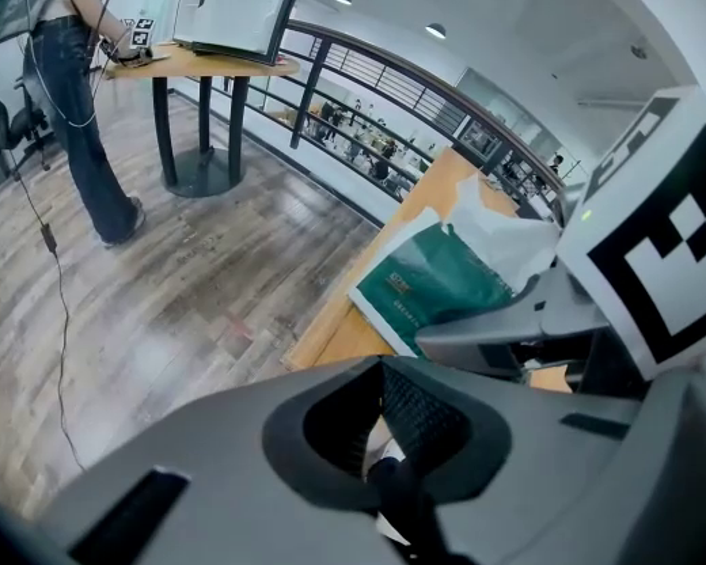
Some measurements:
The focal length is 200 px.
Input: what depth is point (361, 299) at
[millimetres] Just the number.
Output: 159
Input: Point (346, 227) — depth? [millimetres] Just the number.
Output: 1316
Input: Report the depth value at point (350, 110). [millimetres] Just the number.
Output: 1061
Input: Point (361, 299) from point (346, 227), distance? [millimetres] Just the number.
Output: 1217
Input: Need depth of point (409, 91) from the camera. [millimetres] Just the number.
Output: 3712
Input: Guess how far point (369, 121) is from the lens. [millimetres] Just the number.
Output: 1050
Input: I'm trying to tell which is farther from the camera, point (546, 124) or point (560, 276).
Output: point (546, 124)
